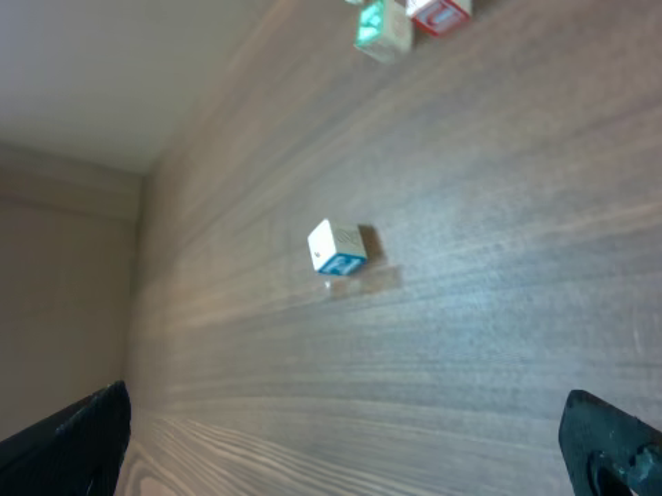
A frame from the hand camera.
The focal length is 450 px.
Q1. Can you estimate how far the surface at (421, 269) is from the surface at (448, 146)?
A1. 0.081 m

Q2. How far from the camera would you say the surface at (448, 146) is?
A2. 0.284 m

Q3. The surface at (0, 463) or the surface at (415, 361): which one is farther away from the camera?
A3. The surface at (415, 361)

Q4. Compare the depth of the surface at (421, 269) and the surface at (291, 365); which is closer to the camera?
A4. The surface at (421, 269)

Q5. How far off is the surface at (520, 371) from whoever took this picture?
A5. 0.223 m

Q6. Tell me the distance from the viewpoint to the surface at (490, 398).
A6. 0.234 m

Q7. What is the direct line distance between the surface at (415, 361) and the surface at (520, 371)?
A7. 0.073 m

